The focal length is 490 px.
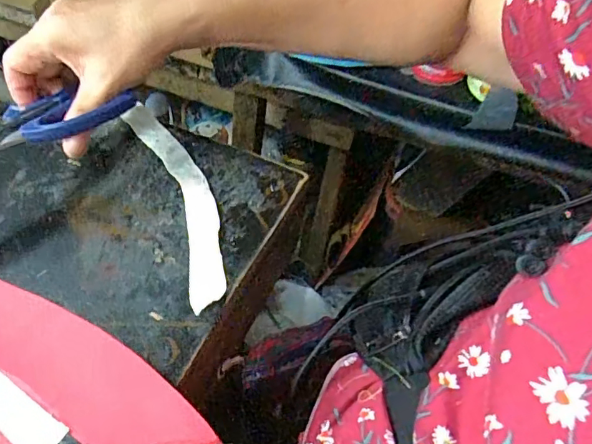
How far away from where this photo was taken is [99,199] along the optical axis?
0.352m

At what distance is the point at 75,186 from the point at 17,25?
98.3 cm

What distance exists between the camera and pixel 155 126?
1.327 ft

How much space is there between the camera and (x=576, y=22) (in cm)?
28.7

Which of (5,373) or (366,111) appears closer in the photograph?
(5,373)

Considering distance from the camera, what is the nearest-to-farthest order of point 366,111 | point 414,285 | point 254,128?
point 414,285 → point 366,111 → point 254,128

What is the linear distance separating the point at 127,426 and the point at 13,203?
206mm

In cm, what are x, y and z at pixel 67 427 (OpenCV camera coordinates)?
(-11.3, 10.2, 22.3)

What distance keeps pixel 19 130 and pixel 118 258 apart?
0.346 feet

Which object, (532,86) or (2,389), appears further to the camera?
(532,86)

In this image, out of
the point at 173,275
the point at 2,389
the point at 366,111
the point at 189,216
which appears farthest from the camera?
the point at 366,111

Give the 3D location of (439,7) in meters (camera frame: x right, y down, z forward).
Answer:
(0.088, -0.139, 0.356)

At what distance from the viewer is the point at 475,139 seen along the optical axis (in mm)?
618

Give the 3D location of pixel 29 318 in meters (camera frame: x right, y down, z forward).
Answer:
(-0.153, 0.056, 0.258)

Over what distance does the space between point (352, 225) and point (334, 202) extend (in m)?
0.063

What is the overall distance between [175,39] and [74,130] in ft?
0.282

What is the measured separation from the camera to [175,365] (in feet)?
0.902

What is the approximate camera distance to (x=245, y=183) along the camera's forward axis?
1.218 ft

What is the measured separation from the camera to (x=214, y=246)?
1.079 ft

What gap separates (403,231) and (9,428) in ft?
2.839

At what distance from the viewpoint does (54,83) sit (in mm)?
328

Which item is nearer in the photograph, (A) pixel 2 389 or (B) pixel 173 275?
(A) pixel 2 389

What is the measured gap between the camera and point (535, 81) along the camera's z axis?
33.0 centimetres
